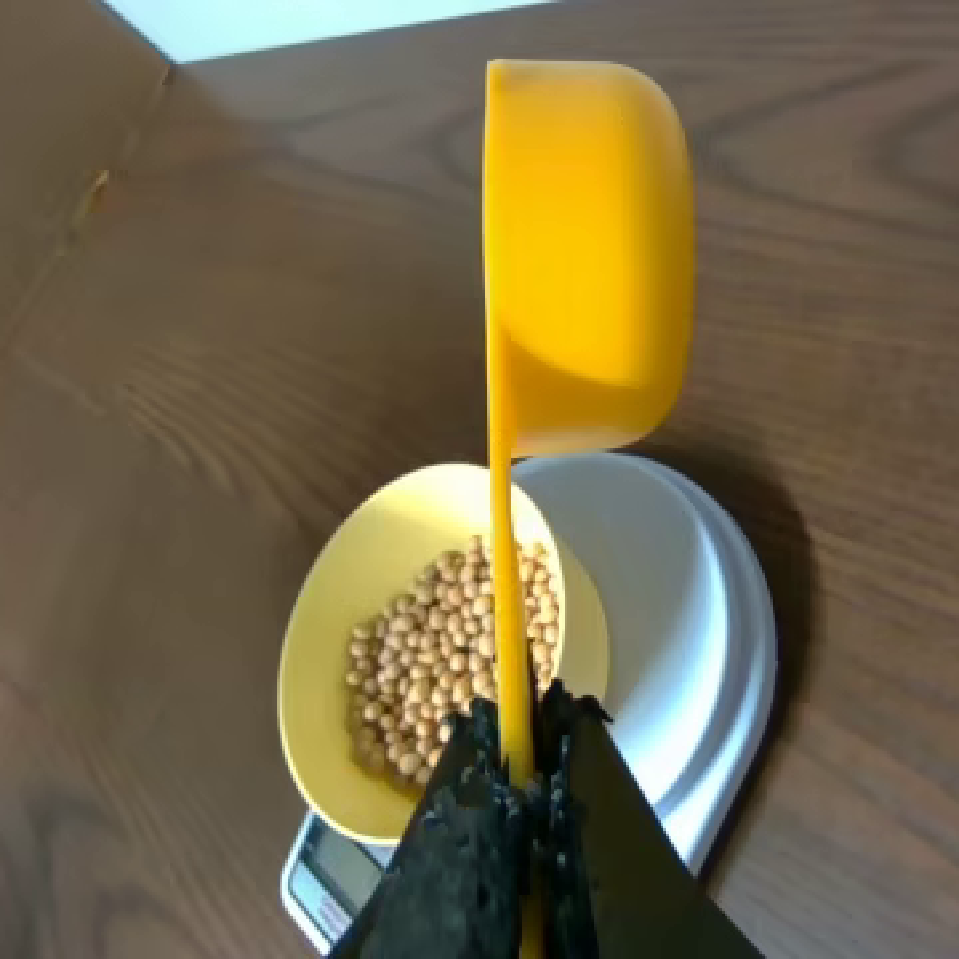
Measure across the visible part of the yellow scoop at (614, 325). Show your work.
Physical size: about 2.8 cm
Endpoints: (488, 329), (691, 323)
Size in pixels = sqrt((691 - 488)^2 + (329 - 323)^2) = 203 px
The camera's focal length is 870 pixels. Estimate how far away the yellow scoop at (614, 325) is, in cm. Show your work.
Distance = focal length * physical size / size in pixels = 870 * 2.8 / 203 = 12.0 cm
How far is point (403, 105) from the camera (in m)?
0.58
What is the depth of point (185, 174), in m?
0.76
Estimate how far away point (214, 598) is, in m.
0.49
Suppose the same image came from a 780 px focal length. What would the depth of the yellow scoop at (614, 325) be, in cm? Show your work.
Distance = focal length * physical size / size in pixels = 780 * 2.8 / 203 = 10.8 cm
